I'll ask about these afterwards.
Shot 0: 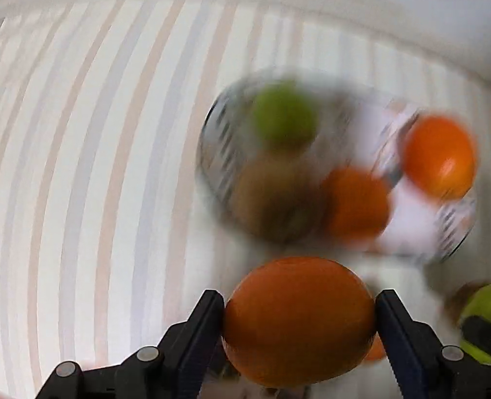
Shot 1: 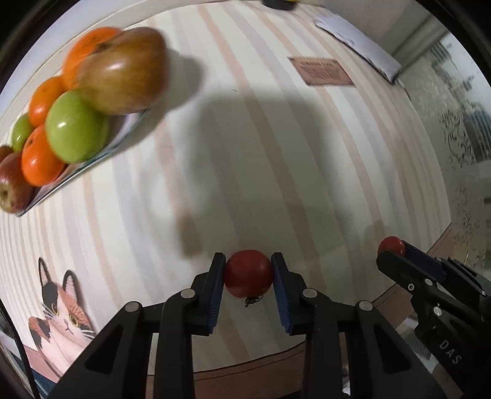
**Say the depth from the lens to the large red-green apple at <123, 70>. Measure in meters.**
approximately 0.060 m

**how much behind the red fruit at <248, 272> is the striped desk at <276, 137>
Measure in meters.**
approximately 0.040 m

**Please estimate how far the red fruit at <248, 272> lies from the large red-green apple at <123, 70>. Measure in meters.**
approximately 0.132 m

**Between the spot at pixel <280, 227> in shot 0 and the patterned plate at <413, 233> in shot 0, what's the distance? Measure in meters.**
approximately 0.151 m

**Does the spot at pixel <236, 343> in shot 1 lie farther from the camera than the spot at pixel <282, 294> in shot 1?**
yep

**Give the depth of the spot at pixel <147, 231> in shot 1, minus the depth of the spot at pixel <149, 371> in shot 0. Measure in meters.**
0.064 m

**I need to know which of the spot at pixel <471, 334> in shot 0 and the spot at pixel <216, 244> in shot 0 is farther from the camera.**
the spot at pixel <216, 244> in shot 0

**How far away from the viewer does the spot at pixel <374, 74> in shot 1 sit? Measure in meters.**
approximately 0.171 m

